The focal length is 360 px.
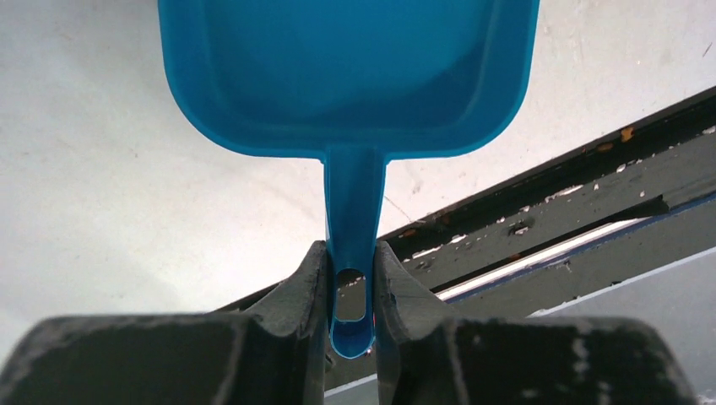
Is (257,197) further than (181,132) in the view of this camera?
Yes

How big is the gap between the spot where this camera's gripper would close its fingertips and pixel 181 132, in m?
0.107

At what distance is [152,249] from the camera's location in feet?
0.722

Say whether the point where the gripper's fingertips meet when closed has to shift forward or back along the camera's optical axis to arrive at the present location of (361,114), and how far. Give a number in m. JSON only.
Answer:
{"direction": "back", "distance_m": 0.019}

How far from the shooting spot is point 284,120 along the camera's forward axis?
12.9 cm

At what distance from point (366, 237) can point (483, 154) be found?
0.117m

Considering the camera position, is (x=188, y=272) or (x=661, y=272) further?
(x=661, y=272)

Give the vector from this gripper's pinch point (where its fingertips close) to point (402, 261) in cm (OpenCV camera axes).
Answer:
(3.1, 2.2, 10.3)

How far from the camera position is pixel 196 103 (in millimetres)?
114

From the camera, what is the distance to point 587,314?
1.038 ft

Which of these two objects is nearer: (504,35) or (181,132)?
(504,35)

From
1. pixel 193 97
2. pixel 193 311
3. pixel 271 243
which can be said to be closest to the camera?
pixel 193 97

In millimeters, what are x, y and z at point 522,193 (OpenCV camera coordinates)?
(107, -7, 239)

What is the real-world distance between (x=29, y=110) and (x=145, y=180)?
0.180 feet

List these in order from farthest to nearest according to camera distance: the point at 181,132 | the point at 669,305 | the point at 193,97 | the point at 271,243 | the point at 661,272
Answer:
the point at 669,305, the point at 661,272, the point at 271,243, the point at 181,132, the point at 193,97

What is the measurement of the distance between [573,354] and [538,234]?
246 mm

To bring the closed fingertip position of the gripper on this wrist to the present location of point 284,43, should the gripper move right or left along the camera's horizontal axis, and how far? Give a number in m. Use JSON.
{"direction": "left", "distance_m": 0.024}

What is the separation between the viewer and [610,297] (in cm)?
30.6

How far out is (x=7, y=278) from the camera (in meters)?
0.219

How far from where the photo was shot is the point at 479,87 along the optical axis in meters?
0.132

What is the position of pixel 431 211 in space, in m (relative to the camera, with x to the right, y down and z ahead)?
(0.046, 0.005, 0.232)

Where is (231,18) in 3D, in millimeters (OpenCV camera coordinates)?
(-43, -61, 120)

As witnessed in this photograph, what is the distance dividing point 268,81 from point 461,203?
0.527 ft

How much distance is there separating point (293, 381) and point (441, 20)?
0.123m

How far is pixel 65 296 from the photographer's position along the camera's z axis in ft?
0.765

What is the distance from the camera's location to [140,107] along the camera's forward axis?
170 mm
